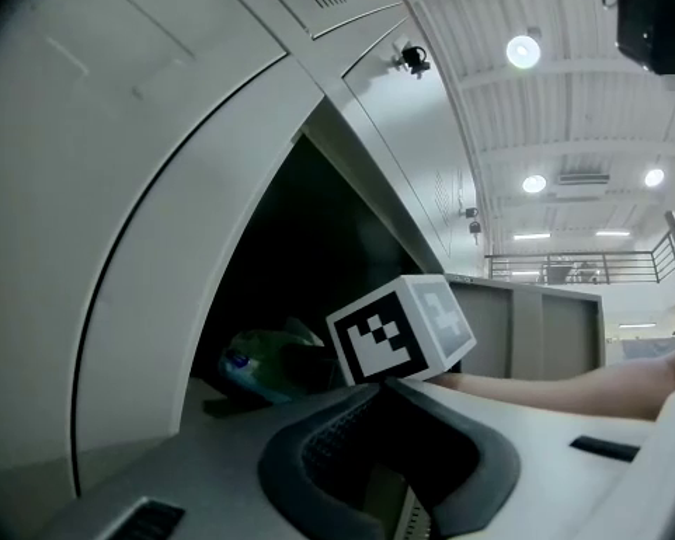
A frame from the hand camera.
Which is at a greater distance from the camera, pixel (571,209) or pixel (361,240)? pixel (571,209)
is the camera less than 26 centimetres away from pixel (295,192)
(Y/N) Y
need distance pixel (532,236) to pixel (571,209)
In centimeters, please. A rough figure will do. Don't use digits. one hundred twenty-four centimetres
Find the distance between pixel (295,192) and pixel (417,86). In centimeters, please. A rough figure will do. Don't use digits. twenty-four centimetres
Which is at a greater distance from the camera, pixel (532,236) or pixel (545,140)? pixel (532,236)
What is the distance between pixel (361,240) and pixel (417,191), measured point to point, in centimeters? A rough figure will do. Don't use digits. eight centimetres
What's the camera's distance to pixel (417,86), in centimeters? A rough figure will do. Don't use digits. twenty-three centimetres
